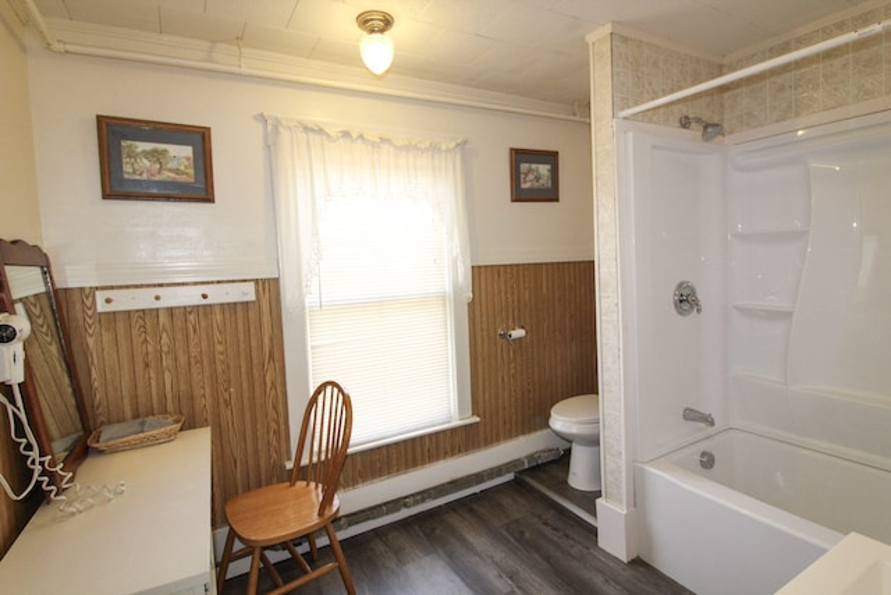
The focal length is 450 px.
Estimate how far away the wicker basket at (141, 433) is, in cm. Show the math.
Edges: (87, 442), (183, 424)
Real size ≈ 35.2 cm
Size in the image = √((183 - 87)² + (442 - 424)²) = 98 px
Depth = focal length · real size / size in the image = 450 · 35.2 / 98 = 161.6 cm
